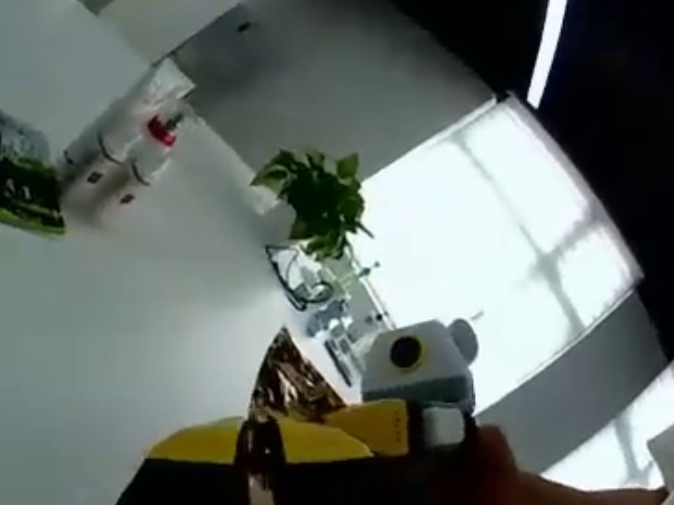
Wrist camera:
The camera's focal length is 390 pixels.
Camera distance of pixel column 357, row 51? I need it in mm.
roughly 2981 mm
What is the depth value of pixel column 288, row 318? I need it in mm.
roughly 943 mm
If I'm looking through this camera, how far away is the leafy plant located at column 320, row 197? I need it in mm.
roughly 1169 mm
